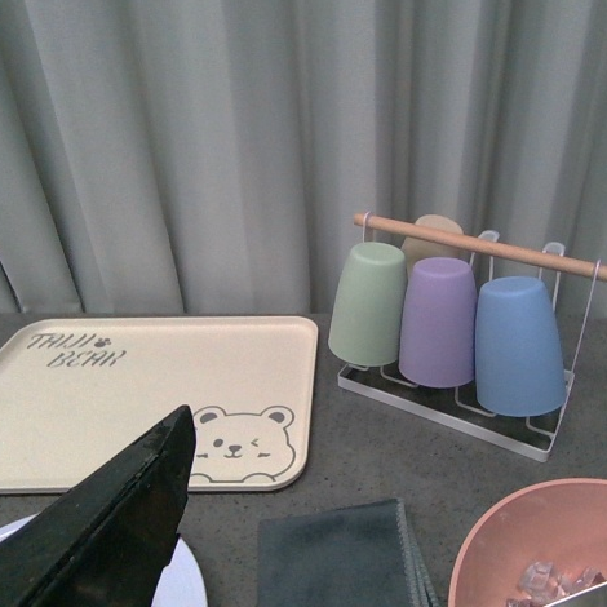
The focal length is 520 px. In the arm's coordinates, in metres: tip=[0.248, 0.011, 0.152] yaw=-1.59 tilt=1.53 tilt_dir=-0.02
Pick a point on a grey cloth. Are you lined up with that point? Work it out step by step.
Grey cloth: at (351, 555)
Where the gripper would land if lowered straight down: below the image
Error right in the image ≈ -0.015 m
Error up in the image ≈ 0.146 m
Image right, in the arm's axes = (cos(yaw), sin(yaw)) = (cos(-1.59), sin(-1.59)) = (-0.019, -1.000)
Image up, in the arm's axes = (-sin(yaw), cos(yaw)) = (1.000, -0.019)
Move = error right × image right + error up × image up = -0.015 × (-0.019, -1.000) + 0.146 × (1.000, -0.019) = (0.146, 0.012) m
Target = tip + move = (0.248, 0.011) + (0.146, 0.012) = (0.394, 0.023) m
Length of the move = √(0.146² + 0.012²) = 0.146 m
Lined up (within 0.02 m)? 0.146 ≥ 0.02, so no
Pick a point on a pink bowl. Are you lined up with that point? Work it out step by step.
Pink bowl: at (576, 523)
Where the gripper would land if lowered straight down: below the image
Error right in the image ≈ 0.135 m
Error up in the image ≈ 0.134 m
Image right, in the arm's axes = (cos(yaw), sin(yaw)) = (cos(-1.59), sin(-1.59)) = (-0.019, -1.000)
Image up, in the arm's axes = (-sin(yaw), cos(yaw)) = (1.000, -0.019)
Move = error right × image right + error up × image up = 0.135 × (-0.019, -1.000) + 0.134 × (1.000, -0.019) = (0.131, -0.138) m
Target = tip + move = (0.248, 0.011) + (0.131, -0.138) = (0.379, -0.127) m
Length of the move = √(0.131² + (-0.138)²) = 0.190 m
Lined up (within 0.02 m)? 0.190 ≥ 0.02, so no
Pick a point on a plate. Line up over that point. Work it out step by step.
Plate: at (180, 588)
Where the gripper would land if lowered straight down: below the image
Error right in the image ≈ -0.130 m
Error up in the image ≈ 0.113 m
Image right, in the arm's axes = (cos(yaw), sin(yaw)) = (cos(-1.59), sin(-1.59)) = (-0.019, -1.000)
Image up, in the arm's axes = (-sin(yaw), cos(yaw)) = (1.000, -0.019)
Move = error right × image right + error up × image up = -0.130 × (-0.019, -1.000) + 0.113 × (1.000, -0.019) = (0.115, 0.128) m
Target = tip + move = (0.248, 0.011) + (0.115, 0.128) = (0.363, 0.139) m
Length of the move = √(0.115² + 0.128²) = 0.172 m
Lined up already (within 0.02 m)? 0.172 ≥ 0.02, so no
